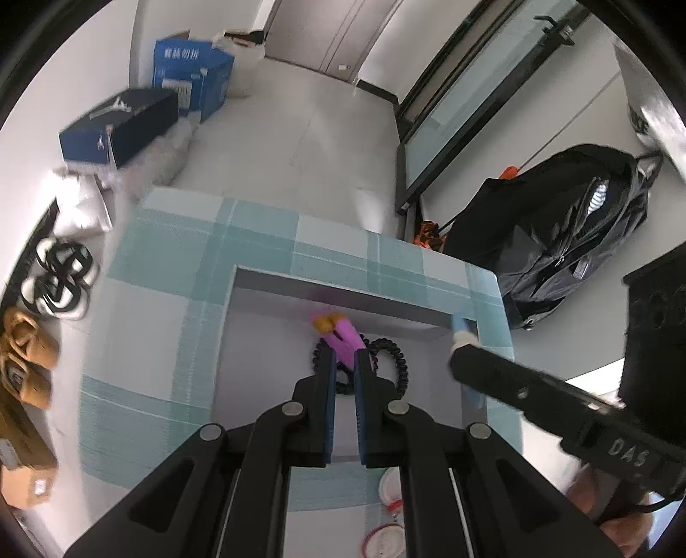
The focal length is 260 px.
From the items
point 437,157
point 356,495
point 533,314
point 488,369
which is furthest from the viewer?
point 437,157

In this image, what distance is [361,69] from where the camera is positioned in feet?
4.939

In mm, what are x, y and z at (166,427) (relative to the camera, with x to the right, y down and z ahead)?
(-114, 87, 127)

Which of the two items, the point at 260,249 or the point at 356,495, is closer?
the point at 356,495

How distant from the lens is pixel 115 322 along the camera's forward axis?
0.443ft

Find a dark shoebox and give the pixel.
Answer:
(120, 129)

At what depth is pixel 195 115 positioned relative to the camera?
2.469 ft

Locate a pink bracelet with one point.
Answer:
[341,337]

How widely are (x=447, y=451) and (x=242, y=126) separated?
121.3 centimetres

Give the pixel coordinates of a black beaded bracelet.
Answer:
(397, 359)

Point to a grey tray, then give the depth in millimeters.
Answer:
[343, 293], 157 millimeters

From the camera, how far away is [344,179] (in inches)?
38.77

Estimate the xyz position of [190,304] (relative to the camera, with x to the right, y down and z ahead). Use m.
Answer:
(-0.109, 0.008, 0.168)

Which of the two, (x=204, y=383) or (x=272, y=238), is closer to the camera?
(x=204, y=383)

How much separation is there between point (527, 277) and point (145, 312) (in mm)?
492

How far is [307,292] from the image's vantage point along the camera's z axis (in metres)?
0.156

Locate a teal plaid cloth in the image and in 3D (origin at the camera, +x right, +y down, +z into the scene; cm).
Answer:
(172, 301), at (-12.3, 0.6, 16.2)

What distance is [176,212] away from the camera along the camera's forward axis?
18.8 cm

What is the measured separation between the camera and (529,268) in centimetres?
34.7

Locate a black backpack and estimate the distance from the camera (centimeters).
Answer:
(558, 232), 24.7 centimeters

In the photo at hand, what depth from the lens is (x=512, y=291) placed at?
0.387m

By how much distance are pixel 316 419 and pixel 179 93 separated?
1180 mm

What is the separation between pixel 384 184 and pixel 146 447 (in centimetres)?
116.0
